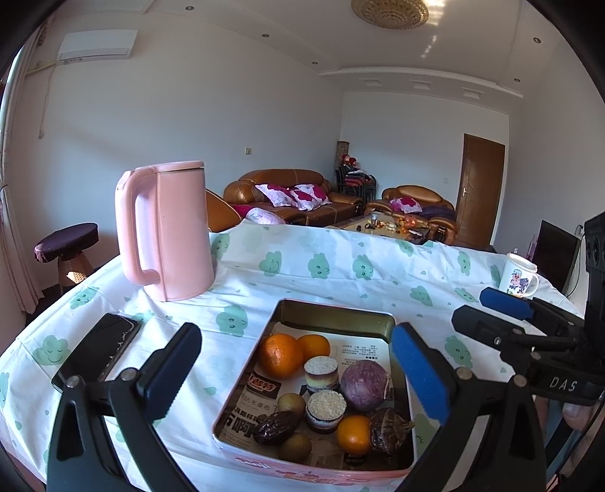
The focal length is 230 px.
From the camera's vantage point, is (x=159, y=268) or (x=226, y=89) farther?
(x=226, y=89)

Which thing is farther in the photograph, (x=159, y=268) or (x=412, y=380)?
(x=159, y=268)

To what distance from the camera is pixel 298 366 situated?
0.713 feet

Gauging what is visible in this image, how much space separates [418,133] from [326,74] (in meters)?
2.056

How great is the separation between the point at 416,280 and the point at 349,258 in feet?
0.508

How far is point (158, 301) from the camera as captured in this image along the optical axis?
32.8 cm

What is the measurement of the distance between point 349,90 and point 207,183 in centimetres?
375.0

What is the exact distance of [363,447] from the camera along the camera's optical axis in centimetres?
13.0

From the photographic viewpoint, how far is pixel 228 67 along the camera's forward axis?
79.80 inches

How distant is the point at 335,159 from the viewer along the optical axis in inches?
177.99

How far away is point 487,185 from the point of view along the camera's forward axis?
9.966 ft

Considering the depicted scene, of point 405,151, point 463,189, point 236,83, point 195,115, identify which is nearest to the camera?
point 195,115

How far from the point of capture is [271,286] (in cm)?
38.5

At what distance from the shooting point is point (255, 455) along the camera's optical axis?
109 millimetres

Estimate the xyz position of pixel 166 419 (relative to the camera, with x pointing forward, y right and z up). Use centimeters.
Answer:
(15.2, -12.1, -14.9)

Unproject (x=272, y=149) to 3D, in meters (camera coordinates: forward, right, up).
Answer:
(3.102, -0.343, 1.593)

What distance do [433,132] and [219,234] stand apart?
15.138ft

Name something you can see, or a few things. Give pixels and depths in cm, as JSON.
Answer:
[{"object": "tablecloth", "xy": [340, 272], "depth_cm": 45.8}, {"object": "pink tin", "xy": [386, 333], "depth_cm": 27.9}]
